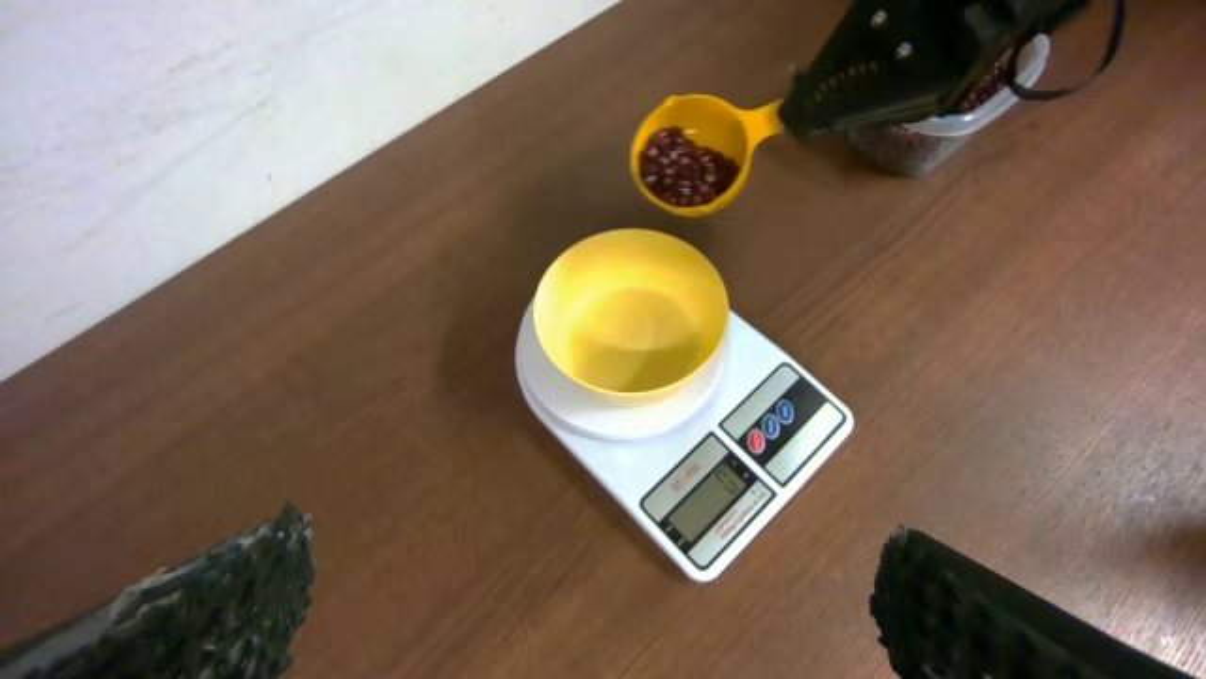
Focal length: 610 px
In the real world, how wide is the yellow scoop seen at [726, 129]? 6.5 cm.
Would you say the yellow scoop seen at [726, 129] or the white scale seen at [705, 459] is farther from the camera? The white scale.
